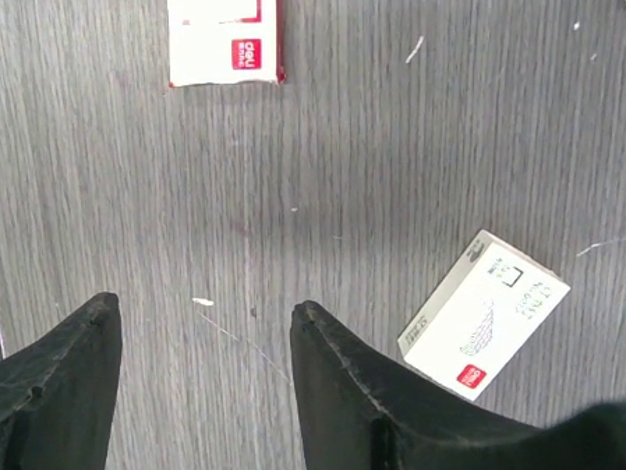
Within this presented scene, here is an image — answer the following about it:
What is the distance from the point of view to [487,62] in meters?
0.215

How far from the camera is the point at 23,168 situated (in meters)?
0.230

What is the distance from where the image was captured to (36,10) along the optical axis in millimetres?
212

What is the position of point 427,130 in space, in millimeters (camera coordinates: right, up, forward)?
(39, 37, 222)

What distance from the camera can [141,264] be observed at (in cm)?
24.1

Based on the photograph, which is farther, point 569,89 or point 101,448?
point 569,89

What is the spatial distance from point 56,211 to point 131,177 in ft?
0.120

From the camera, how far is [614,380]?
0.248m

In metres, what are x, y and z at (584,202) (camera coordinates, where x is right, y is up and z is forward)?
(0.094, 0.011, 0.228)

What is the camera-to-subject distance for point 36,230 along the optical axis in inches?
9.37

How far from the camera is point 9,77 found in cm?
22.0

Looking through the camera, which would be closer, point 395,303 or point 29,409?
point 29,409

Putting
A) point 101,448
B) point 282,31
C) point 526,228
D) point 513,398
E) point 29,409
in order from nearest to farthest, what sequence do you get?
point 29,409 < point 101,448 < point 282,31 < point 526,228 < point 513,398

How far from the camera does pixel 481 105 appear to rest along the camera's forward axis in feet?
0.720

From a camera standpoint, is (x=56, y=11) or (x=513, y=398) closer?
(x=56, y=11)

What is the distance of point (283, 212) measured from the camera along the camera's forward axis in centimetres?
23.3

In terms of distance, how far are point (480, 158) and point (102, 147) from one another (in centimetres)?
14.0

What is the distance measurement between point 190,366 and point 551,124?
0.166m

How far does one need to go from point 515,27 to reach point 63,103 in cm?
16.3

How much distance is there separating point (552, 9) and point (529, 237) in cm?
7.8

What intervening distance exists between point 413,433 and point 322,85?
0.550 ft

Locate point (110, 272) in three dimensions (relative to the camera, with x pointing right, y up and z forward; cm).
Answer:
(-8.4, -1.6, 24.2)

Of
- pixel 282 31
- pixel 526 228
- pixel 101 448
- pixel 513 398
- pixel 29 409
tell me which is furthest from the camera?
pixel 513 398
